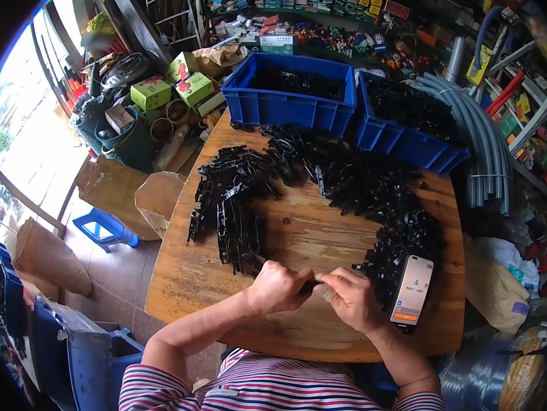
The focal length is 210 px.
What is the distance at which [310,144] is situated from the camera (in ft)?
1.635

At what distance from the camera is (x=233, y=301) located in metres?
0.299

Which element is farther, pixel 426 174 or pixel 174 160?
pixel 174 160

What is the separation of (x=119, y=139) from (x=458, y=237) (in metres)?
1.529

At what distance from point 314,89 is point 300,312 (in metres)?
0.586

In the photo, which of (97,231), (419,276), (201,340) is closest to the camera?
(201,340)

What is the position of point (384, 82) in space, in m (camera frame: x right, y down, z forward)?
(0.306, -0.356, 0.462)

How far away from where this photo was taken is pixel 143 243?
1203 millimetres

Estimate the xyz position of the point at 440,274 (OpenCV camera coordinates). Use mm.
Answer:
(393, 163, 360)

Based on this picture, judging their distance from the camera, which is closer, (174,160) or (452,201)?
(452,201)

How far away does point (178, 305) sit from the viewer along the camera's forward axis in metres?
0.352

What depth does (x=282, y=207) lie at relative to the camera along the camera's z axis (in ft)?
1.471

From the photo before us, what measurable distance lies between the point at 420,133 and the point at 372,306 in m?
0.415

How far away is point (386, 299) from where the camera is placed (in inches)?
13.35

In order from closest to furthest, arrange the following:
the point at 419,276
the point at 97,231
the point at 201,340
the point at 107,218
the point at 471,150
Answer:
the point at 201,340 → the point at 419,276 → the point at 471,150 → the point at 107,218 → the point at 97,231

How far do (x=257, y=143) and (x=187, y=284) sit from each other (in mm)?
377

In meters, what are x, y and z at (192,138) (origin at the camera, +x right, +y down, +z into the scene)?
(-0.552, -0.453, 1.300)

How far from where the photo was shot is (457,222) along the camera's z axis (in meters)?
0.418

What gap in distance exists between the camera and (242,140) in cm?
54.3

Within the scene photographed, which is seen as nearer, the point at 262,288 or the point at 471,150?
the point at 262,288

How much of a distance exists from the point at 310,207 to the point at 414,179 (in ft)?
1.043

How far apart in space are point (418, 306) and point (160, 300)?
0.525 metres

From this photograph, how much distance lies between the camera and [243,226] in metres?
0.395
